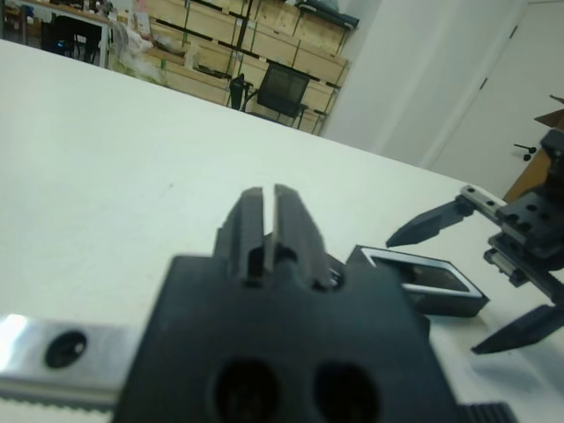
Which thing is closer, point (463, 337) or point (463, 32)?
point (463, 337)

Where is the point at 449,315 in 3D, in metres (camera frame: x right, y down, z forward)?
(0.147, 0.083, 0.207)

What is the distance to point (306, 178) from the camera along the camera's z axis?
0.39 m

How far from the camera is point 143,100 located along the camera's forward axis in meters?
0.49

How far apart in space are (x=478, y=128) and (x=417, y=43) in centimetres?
102.3

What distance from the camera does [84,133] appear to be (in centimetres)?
28.8

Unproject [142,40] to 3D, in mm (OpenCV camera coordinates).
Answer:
(-1071, -1484, 2228)

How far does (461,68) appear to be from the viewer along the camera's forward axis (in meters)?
2.59

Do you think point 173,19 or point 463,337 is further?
point 173,19

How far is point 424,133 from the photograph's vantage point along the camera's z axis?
2899 mm

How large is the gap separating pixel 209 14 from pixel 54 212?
125.77 inches

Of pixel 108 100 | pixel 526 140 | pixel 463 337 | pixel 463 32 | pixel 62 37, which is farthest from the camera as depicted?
pixel 62 37

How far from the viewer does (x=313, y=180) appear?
38.7 centimetres

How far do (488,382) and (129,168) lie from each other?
12.75 inches

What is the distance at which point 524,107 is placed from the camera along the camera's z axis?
2127 mm

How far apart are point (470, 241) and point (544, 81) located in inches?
108.98

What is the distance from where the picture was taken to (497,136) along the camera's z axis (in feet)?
7.62

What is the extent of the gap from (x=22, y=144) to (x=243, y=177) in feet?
0.69

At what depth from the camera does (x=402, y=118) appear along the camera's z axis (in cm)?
283.2

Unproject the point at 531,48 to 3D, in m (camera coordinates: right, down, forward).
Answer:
(2.305, -1.435, 2.134)

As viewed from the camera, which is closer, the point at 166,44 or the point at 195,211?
the point at 195,211

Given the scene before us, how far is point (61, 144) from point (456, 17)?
11.236 ft

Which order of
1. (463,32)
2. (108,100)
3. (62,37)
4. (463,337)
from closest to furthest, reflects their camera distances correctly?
(463,337) < (108,100) < (463,32) < (62,37)
